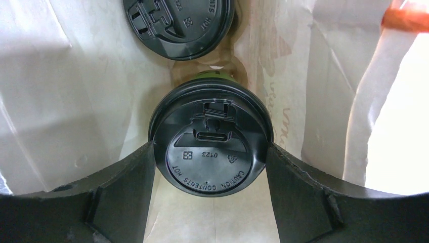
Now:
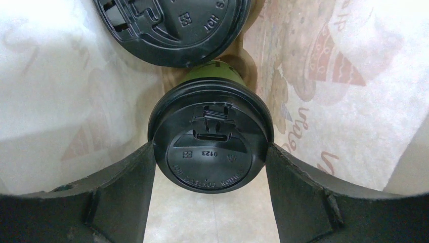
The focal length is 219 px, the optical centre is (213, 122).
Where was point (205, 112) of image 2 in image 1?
moved
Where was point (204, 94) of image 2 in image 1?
moved
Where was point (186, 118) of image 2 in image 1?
moved
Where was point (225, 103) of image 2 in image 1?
moved
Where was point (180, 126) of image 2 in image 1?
moved
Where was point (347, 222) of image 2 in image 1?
on the gripper
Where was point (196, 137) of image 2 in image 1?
moved
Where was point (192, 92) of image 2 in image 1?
moved
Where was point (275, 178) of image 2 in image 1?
on the gripper
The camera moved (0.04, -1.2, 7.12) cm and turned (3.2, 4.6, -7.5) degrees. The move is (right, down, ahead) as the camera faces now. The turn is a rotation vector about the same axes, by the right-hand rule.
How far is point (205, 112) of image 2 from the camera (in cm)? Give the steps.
Match in image 1: it moved, so can't triangulate
Estimated depth ~ 13.1 cm
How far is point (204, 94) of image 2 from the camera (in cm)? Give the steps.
Match in image 1: it moved, so can't triangulate
Estimated depth ~ 13.3 cm
